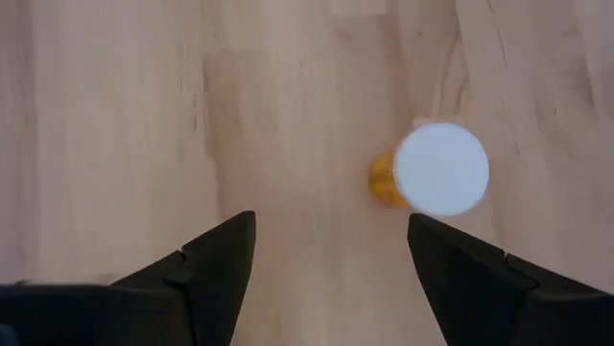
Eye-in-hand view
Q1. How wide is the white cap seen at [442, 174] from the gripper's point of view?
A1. 4.6 centimetres

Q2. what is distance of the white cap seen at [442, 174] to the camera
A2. 14.8 centimetres

